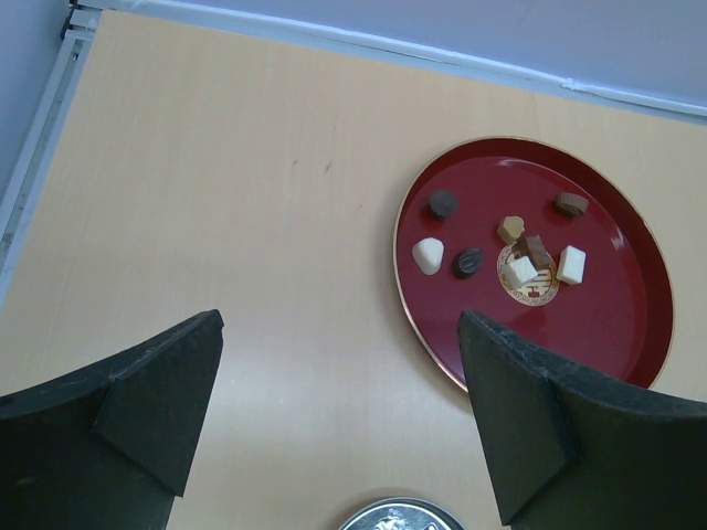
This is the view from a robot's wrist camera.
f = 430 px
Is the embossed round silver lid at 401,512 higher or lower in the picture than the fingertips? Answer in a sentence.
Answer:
The embossed round silver lid at 401,512 is lower in the picture.
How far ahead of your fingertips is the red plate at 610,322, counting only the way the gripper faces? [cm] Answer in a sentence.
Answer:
Counting only the direction the gripper points, the red plate at 610,322 is ahead of the jaw tips by 15.3 cm.
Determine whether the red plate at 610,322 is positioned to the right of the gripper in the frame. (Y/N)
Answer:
Y
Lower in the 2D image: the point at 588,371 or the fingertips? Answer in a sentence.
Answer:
In the 2D image, the point at 588,371 appears lower than the fingertips.
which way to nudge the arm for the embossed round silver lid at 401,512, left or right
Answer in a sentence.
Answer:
Relative to the end effector, the embossed round silver lid at 401,512 falls on the right.
